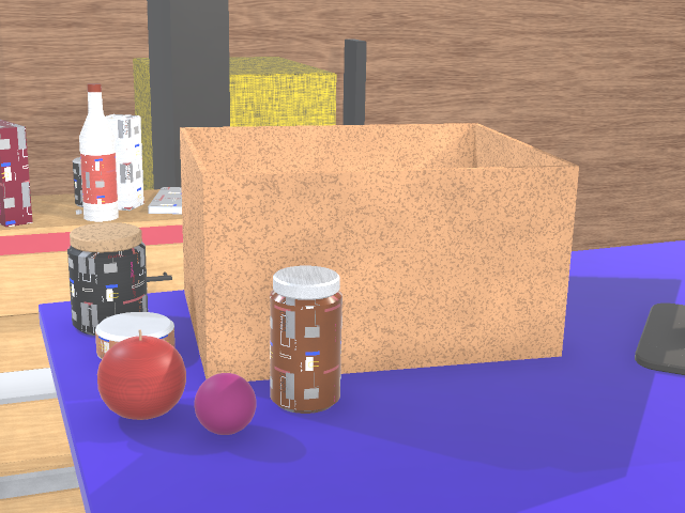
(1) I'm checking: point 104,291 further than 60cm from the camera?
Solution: Yep
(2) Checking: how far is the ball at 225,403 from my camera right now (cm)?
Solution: ~85.6cm
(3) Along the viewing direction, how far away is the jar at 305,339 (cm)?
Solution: ~90.3cm
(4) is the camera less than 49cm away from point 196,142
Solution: Nope
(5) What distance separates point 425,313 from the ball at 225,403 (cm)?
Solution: ~26.8cm
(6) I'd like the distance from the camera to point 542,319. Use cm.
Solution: ~106.4cm
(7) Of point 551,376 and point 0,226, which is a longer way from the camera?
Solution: Point 0,226
